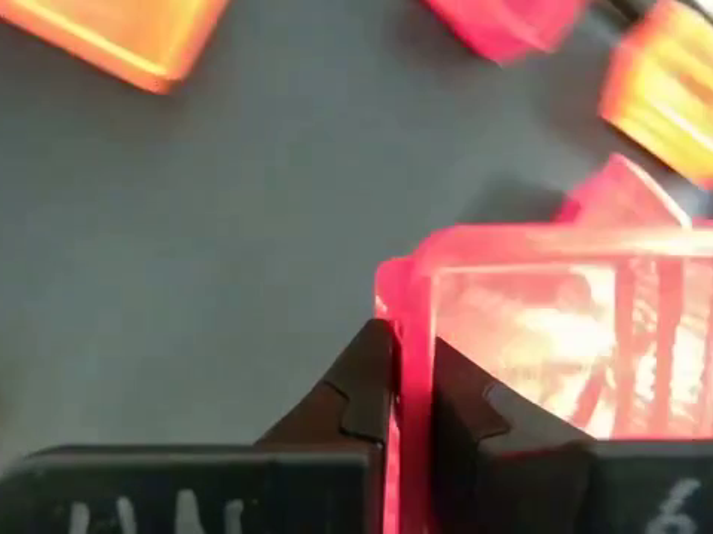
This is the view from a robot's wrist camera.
the spot at pixel column 236, row 335 distance from lens: 30.6 cm
the spot at pixel column 245, row 298 or the spot at pixel column 416, row 132 farther away: the spot at pixel column 416, row 132
nearer the camera, the spot at pixel column 418, row 404 or the spot at pixel column 388, row 246: the spot at pixel column 418, row 404
lens-to-spot at pixel column 45, row 79 distance: 28.3 cm
the spot at pixel column 468, row 103 depth estimate: 38.8 cm
